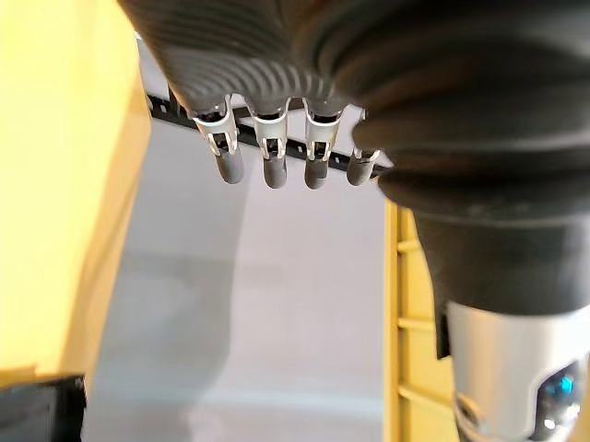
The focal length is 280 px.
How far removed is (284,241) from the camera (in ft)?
2.61

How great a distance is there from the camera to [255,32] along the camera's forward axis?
0.06 metres

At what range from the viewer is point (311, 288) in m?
0.80

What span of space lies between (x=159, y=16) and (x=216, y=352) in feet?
2.50

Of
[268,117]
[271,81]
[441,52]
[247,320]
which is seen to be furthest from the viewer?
[247,320]

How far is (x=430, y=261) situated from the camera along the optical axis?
6.6 centimetres

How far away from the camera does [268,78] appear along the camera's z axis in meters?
0.08

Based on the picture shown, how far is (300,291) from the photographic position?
2.605ft

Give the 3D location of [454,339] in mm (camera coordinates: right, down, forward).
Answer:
(36, 26, 65)

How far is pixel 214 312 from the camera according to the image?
28.24 inches

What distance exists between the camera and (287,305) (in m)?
0.78

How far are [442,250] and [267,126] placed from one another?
0.346ft

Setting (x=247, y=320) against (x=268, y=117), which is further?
(x=247, y=320)

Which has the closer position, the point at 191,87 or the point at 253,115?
the point at 191,87

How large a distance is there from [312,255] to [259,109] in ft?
2.37

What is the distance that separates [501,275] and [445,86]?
3.9cm

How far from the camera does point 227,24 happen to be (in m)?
0.06

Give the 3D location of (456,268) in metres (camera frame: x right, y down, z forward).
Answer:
(0.035, 0.009, 0.061)

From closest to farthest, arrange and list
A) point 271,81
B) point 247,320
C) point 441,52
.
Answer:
1. point 441,52
2. point 271,81
3. point 247,320

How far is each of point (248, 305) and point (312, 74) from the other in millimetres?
733

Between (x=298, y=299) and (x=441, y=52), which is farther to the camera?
(x=298, y=299)

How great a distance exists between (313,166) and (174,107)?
1.908 ft

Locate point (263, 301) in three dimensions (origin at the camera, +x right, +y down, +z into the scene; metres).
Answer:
(-0.104, 0.198, 0.760)
